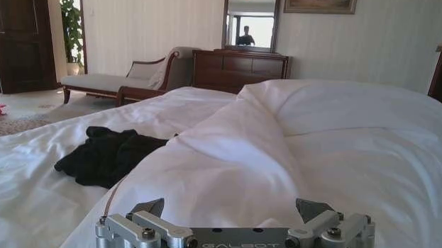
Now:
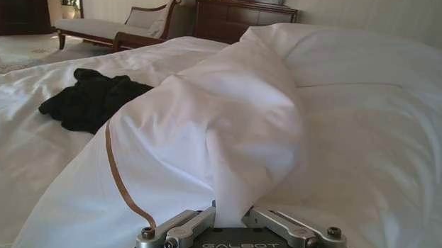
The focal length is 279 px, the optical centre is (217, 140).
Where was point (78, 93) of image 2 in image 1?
[90, 150]
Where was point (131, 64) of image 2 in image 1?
[136, 117]
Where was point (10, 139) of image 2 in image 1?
[30, 197]
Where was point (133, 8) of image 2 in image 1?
[134, 62]
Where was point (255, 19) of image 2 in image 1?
[249, 66]
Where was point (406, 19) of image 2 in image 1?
[389, 59]
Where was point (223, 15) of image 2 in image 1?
[219, 64]
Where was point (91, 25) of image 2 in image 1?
[95, 80]
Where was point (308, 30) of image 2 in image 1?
[296, 84]
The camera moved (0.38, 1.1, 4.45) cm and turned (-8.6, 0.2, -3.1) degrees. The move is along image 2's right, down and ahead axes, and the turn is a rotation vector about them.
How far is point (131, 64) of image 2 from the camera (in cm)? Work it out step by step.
Same point in image 1: (136, 117)
Lens distortion: small
With the camera's turn undone = (136, 117) rotated by (8.6, -0.2, 3.1) degrees = (135, 69)
Shift in y = 69 - 64 = 5 px, too small to triangulate
Estimated depth ~ 107.6 cm
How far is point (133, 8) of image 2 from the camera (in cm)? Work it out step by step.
Same point in image 1: (134, 62)
Lens distortion: small
With the camera's turn undone = (134, 62) rotated by (8.6, -0.2, 3.1) degrees = (134, 10)
Shift in y = 10 - 8 = 2 px, too small to triangulate
Estimated depth ~ 392.0 cm
